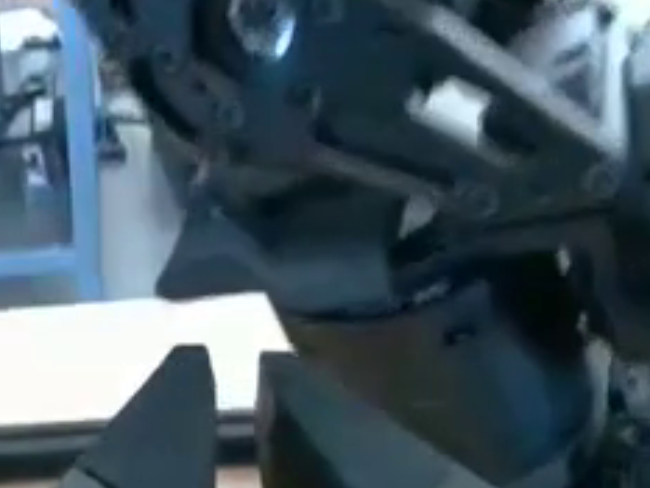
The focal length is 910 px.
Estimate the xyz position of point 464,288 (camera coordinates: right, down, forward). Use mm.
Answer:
(26, 9, 184)

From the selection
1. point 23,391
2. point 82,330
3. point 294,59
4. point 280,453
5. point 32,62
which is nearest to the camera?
point 280,453

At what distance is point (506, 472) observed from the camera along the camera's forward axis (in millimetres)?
204

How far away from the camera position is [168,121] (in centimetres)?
17.0

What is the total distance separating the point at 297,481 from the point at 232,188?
98 millimetres

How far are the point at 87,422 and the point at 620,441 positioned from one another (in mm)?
248

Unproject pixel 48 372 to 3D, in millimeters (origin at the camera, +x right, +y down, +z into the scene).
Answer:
(-141, 66, 445)

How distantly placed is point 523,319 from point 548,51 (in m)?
0.055

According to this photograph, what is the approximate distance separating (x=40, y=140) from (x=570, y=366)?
7.285 feet

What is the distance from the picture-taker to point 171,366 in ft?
0.327

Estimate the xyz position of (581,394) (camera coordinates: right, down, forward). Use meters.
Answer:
(0.053, 0.032, 0.203)

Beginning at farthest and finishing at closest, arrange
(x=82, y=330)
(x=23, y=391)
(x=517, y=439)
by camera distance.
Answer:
(x=82, y=330) > (x=23, y=391) > (x=517, y=439)

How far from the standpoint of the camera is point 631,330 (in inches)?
6.94

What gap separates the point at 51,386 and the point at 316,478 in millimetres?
378

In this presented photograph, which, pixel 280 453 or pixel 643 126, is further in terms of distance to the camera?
pixel 643 126

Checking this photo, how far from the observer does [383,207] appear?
175 mm

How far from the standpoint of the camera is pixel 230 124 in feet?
0.539

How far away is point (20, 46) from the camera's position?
252.6 cm

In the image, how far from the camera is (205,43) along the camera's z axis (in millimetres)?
157

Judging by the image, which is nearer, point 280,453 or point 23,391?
point 280,453

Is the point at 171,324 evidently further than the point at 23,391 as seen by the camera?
Yes

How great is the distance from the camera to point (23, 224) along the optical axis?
80.76 inches
